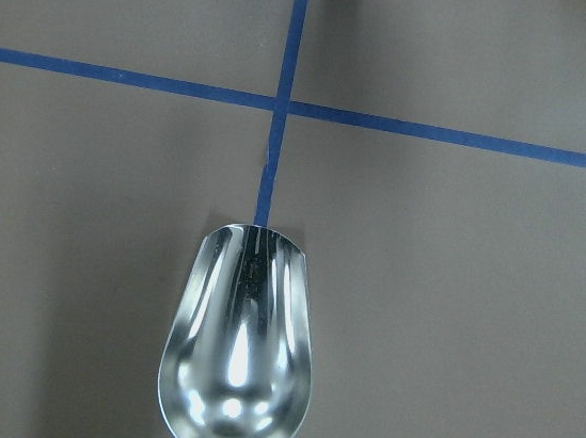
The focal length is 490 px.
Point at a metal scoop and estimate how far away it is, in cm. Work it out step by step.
Position in the image: (236, 360)
Edges: (171, 331), (309, 331)
Size in pixels = 309 - 171 = 138 px
True size ~ 9.1 cm
Depth = focal length * true size / size in pixels = 490 * 9.1 / 138 = 32.3 cm
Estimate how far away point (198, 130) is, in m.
0.354
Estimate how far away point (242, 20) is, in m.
0.359
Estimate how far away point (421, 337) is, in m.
0.350
